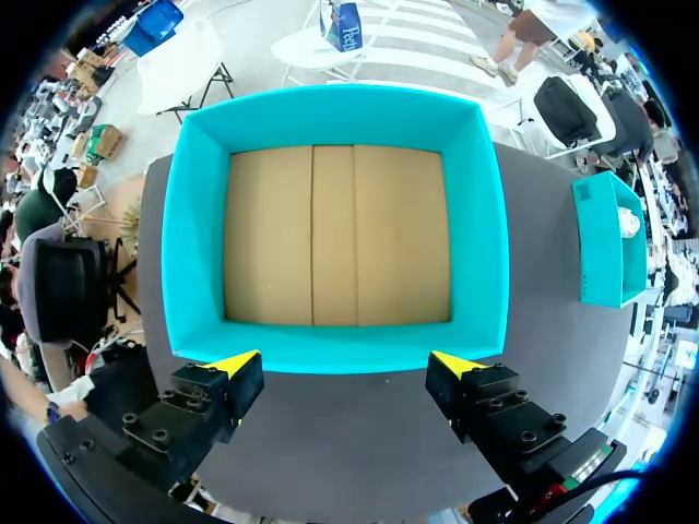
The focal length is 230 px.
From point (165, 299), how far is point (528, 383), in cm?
65.9 centimeters
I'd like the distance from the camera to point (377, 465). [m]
0.342 meters
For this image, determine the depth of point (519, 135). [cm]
111.6 centimeters
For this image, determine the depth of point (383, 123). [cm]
26.7 centimeters
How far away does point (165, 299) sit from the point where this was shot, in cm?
19.5 centimeters
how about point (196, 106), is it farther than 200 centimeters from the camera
no
